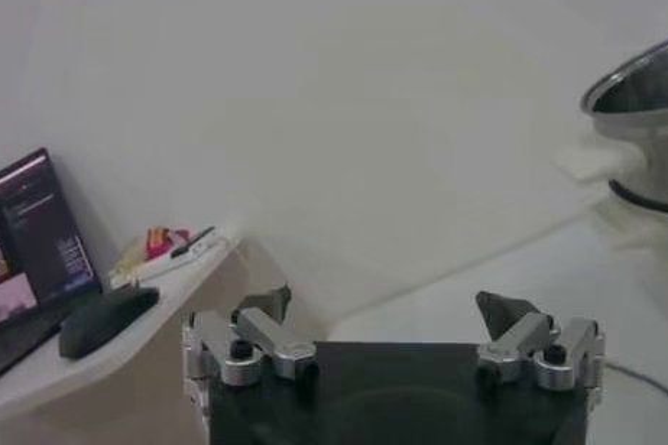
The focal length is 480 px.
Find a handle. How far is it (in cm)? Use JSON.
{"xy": [597, 159], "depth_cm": 34.3}
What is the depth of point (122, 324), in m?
0.490
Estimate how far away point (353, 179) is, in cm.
71.3
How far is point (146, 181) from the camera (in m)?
0.755
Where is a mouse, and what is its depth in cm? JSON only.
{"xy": [99, 320], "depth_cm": 47.9}
